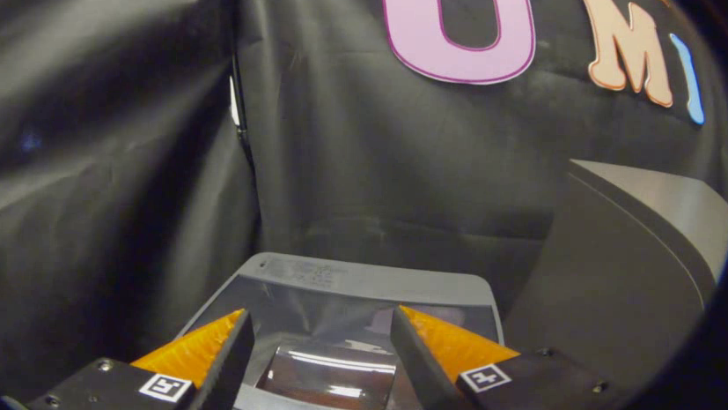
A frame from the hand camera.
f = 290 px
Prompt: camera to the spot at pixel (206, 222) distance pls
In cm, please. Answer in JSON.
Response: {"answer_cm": 43.8}

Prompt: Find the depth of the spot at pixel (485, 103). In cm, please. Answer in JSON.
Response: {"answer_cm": 41.4}

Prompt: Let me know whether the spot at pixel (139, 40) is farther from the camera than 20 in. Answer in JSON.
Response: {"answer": false}

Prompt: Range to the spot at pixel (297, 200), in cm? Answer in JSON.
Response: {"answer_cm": 53.5}

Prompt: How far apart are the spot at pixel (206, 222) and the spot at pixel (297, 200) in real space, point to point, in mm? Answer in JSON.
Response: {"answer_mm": 178}

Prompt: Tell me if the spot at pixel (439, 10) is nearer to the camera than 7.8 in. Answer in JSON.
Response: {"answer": false}

